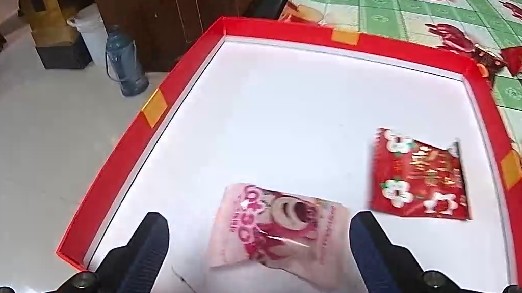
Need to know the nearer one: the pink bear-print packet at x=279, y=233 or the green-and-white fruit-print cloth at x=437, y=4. the pink bear-print packet
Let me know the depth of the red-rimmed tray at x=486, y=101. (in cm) about 21.7 cm
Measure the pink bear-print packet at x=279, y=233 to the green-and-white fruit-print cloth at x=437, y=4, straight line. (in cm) about 45.7 cm
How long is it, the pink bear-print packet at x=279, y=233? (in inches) about 2.7 in
